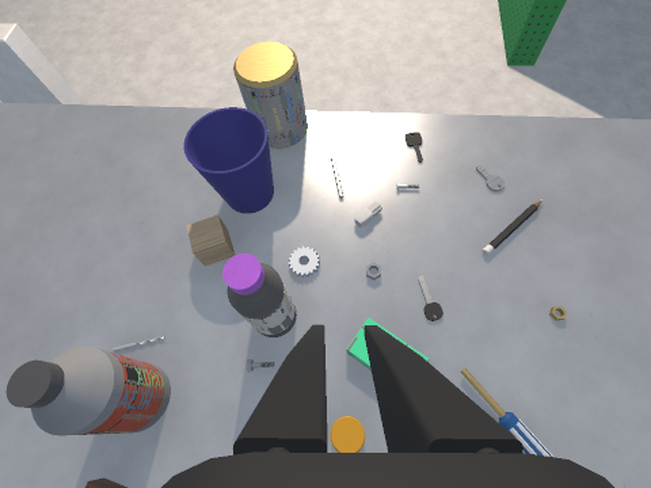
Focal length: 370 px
Give me the range from the camera to the nut at [373, 266]. I need it in millimetres.
414
Could you figure out which of the key at [430, 307] and the bottle at [259, 296] is farther away?
key
What's the straight distance from the cylinder at [347, 435] over to the bolt at [252, 365] (millimetres)?
115
Okay, the gear at [307, 267] versus the screwdriver at [510, 422]: which one's closer to the camera?
screwdriver
distance the nut at [373, 266] and the screwdriver at [510, 422]
I need it in millimetres.
192
How far from the camera would you say the cylinder at [347, 435] is (millimetres)?
321
Need the farther of the surface at [105, 130] and the bolt at [252, 365] from the camera.
surface at [105, 130]
Estimate the camera's range to the surface at [522, 298]. I need it in millimetres.
393
